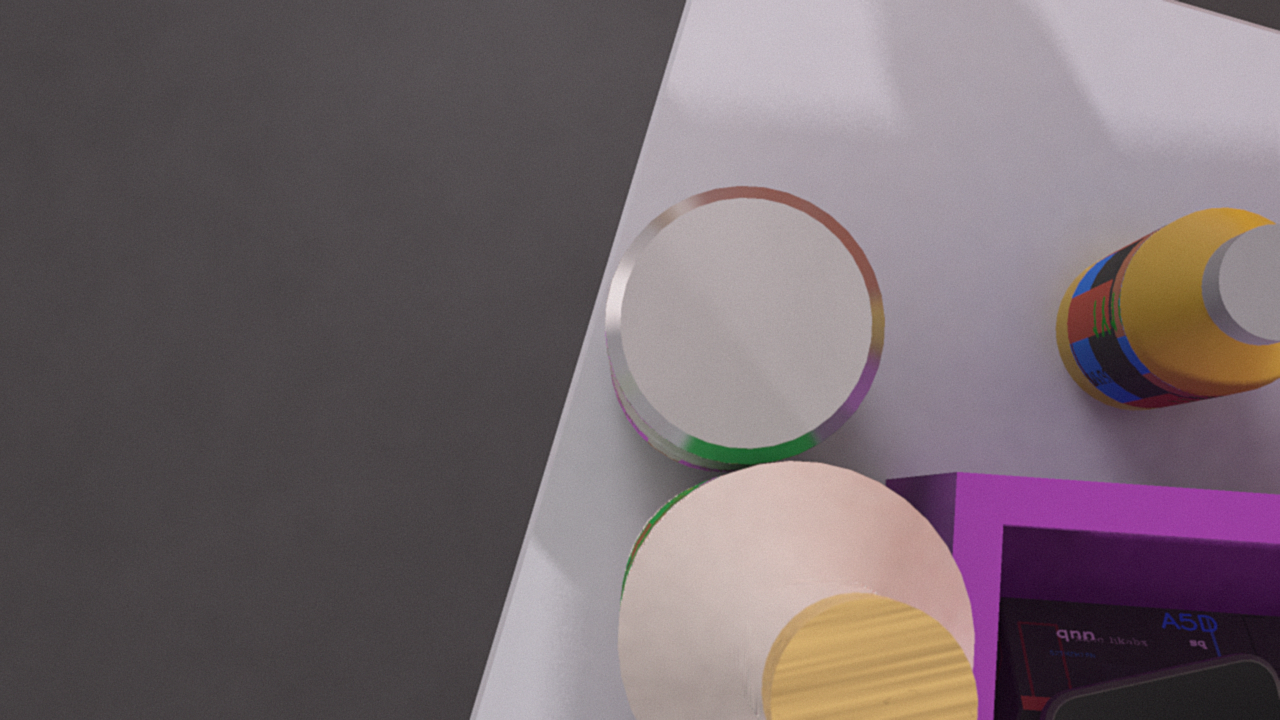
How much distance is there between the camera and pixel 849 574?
30.9 cm

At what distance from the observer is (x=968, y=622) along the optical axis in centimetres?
35.3

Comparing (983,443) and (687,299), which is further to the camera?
(983,443)

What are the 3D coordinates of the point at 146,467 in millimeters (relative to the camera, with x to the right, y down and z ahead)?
(-343, 75, 1167)

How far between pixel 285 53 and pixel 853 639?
102.4cm

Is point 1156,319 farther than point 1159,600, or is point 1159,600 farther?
point 1159,600

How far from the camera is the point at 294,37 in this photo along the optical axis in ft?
3.917

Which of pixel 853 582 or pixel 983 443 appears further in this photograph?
pixel 983 443

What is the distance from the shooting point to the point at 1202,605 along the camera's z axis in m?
0.540

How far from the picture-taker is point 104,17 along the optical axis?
3.919 ft

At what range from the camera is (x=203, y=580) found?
1.160 metres

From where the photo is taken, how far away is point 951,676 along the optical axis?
243 mm

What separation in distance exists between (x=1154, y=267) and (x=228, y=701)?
85.3 centimetres

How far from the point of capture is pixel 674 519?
0.356 meters

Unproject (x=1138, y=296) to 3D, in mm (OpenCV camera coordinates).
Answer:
(138, -18, 464)

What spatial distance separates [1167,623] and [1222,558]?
45mm

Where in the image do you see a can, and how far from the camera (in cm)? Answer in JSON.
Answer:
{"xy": [742, 328], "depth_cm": 43.9}

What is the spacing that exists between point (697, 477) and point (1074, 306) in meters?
0.131
